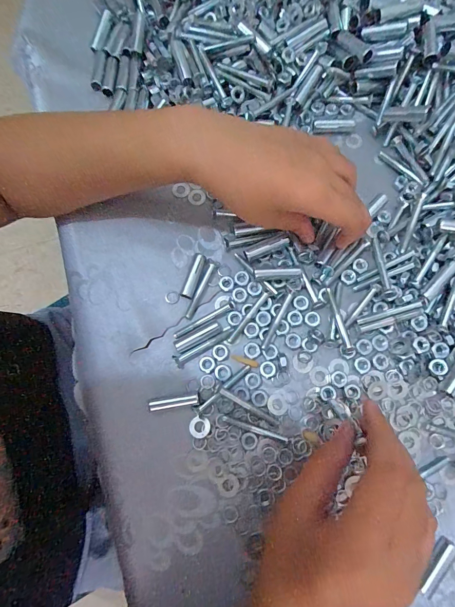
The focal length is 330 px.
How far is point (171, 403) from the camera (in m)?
0.25
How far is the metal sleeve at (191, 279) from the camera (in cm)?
28.1
